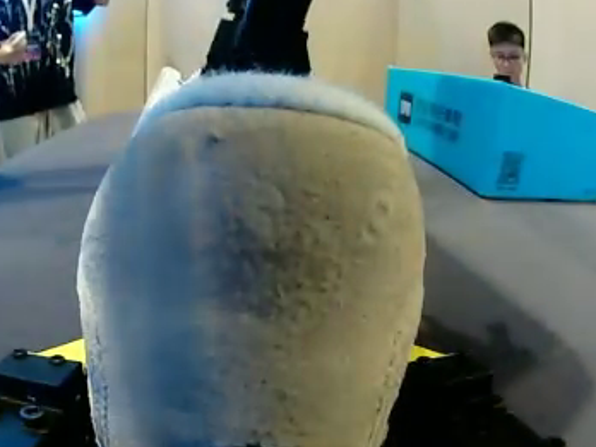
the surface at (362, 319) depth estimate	2 inches
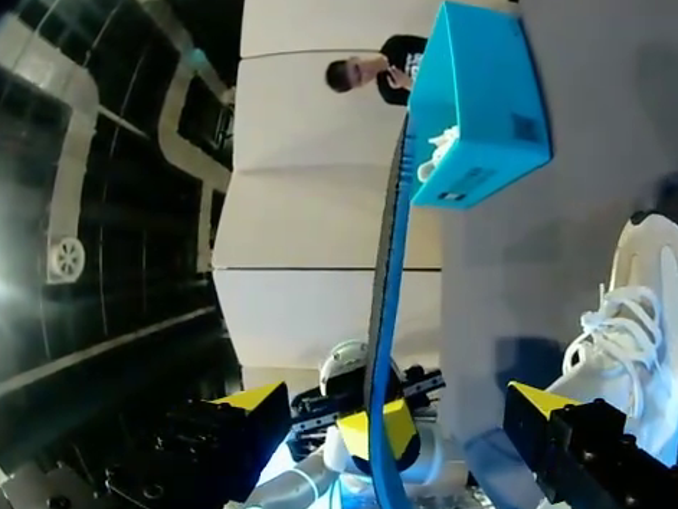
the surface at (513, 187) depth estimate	17 inches
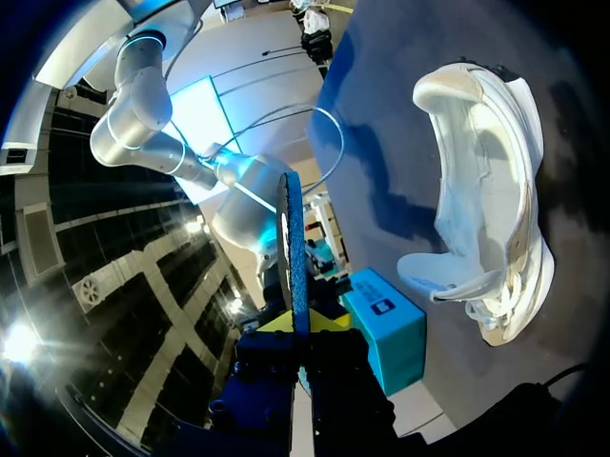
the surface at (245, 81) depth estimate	66 inches
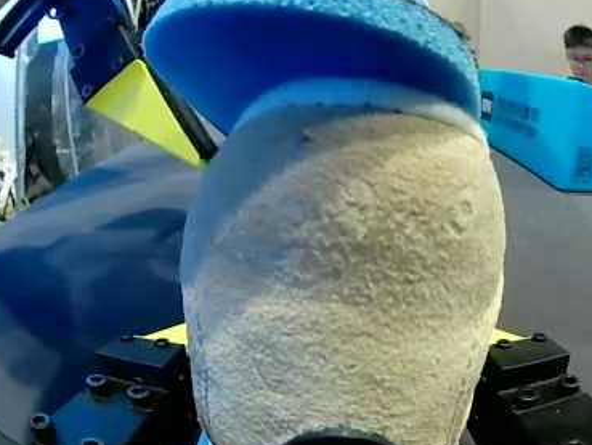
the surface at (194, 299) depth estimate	3 inches
